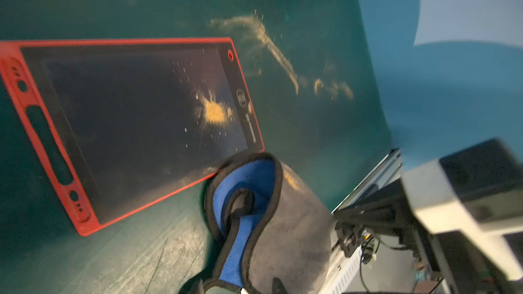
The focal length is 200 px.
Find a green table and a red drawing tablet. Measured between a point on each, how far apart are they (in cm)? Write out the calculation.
Green table: at (46, 269), depth: about 15.1 cm
Red drawing tablet: at (127, 123), depth: about 18.8 cm
Difference across the image: about 11.7 cm
Depth difference = 18.8 - 15.1 = 3.7 cm
Distance = sqrt(difference across the image^2 + depth difference^2) = sqrt(11.7^2 + 3.7^2) = 12.3 cm
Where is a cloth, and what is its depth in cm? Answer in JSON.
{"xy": [289, 222], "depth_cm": 23.5}
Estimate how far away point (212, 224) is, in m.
0.228
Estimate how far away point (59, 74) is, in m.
0.162
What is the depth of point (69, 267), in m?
0.159
